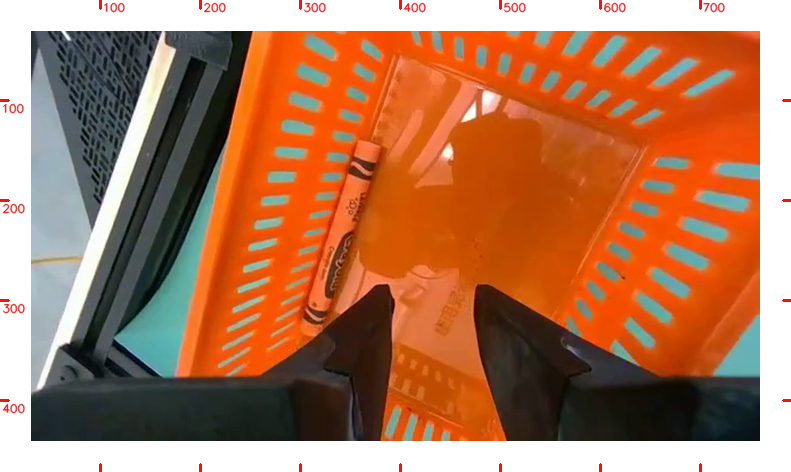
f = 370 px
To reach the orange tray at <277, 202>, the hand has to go left.
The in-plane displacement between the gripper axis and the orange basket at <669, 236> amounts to 2 inches right and 1 inch up.
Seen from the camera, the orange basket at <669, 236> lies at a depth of 4 inches.
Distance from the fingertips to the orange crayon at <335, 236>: 2 inches.
